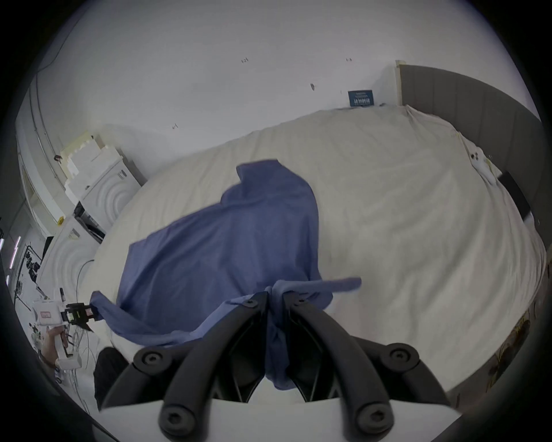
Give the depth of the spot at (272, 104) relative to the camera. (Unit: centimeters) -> 85.6 cm.
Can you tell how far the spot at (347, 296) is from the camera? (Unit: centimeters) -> 20.7 cm.
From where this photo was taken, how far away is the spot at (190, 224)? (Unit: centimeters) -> 40.1 cm.
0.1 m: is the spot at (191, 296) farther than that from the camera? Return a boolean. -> True
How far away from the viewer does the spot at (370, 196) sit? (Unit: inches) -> 12.0 in.
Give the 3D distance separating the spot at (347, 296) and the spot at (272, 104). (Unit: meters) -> 1.069 m.
